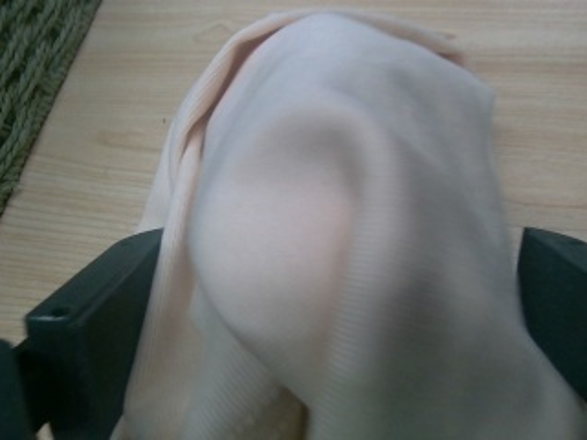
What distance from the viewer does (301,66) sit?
67mm

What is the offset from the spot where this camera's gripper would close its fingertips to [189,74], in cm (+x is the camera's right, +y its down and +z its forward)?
(-5.8, -7.0, 6.3)

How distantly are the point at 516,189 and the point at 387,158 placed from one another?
96 mm

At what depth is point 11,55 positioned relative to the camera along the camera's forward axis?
6.31 inches

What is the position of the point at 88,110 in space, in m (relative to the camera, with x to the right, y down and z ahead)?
(-0.089, -0.048, 0.177)

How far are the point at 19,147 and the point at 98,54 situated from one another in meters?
0.058

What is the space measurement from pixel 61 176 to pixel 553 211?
185mm

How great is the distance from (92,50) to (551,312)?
0.689ft

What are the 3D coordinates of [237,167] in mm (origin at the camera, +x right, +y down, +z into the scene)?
(-9, -8, 65)

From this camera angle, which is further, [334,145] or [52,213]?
[52,213]

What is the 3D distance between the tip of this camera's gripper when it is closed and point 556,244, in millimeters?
52

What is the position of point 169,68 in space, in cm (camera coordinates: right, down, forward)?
(-5.5, -6.7, 17.9)

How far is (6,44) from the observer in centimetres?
15.8

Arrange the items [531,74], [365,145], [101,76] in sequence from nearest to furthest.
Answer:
1. [365,145]
2. [531,74]
3. [101,76]

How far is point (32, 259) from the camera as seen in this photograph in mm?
155

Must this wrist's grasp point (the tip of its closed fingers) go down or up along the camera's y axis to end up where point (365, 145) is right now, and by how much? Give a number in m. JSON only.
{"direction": "up", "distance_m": 0.017}

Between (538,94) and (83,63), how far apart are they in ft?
0.641

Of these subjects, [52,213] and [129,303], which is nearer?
[129,303]

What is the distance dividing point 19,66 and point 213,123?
0.414 feet

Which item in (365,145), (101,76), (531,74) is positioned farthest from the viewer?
(101,76)

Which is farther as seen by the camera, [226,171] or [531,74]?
[531,74]

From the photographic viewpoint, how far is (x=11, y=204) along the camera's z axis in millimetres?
165

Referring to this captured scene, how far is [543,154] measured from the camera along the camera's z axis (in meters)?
0.134

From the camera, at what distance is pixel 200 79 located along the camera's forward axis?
9.6 centimetres

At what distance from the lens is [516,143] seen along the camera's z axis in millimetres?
137

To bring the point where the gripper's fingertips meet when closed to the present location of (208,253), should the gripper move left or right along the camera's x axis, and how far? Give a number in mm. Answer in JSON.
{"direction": "left", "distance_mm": 25}

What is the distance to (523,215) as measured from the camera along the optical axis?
0.128 m
